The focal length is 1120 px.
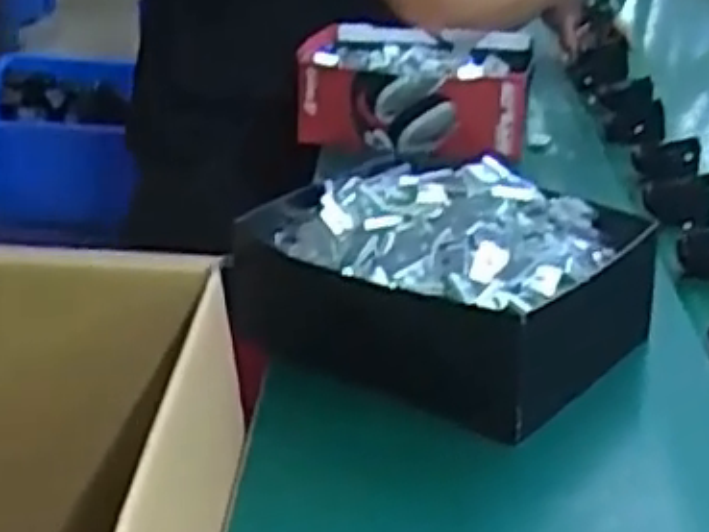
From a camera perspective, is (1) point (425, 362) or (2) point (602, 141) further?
(2) point (602, 141)

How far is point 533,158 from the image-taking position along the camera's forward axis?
119.2cm

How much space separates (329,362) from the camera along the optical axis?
2.333 ft

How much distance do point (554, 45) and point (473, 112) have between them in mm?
381

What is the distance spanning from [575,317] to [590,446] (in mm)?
77

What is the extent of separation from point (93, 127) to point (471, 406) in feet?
3.999

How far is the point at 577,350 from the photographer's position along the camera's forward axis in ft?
2.292

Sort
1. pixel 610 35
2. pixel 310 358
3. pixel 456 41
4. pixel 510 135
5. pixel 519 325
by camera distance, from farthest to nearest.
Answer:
pixel 610 35, pixel 456 41, pixel 510 135, pixel 310 358, pixel 519 325

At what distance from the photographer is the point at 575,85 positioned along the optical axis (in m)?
1.363

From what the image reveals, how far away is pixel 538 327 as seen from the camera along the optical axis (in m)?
0.647

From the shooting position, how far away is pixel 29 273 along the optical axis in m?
0.656

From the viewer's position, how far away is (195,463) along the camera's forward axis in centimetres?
63.9

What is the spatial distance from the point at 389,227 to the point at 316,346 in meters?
0.096

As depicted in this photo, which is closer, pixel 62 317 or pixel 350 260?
pixel 62 317

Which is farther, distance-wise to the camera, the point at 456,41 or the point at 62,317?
the point at 456,41

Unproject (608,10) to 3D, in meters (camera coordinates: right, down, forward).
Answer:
(0.353, -0.356, 1.554)

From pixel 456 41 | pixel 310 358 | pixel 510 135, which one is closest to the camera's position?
pixel 310 358

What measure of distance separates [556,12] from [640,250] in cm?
80.0

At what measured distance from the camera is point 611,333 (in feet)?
2.402

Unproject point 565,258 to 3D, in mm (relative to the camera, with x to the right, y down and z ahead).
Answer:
(138, -5, 733)

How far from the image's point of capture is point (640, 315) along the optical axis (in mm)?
766

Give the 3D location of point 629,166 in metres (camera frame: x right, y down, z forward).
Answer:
(0.293, -0.107, 1.192)

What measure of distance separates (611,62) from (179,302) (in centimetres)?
109.2
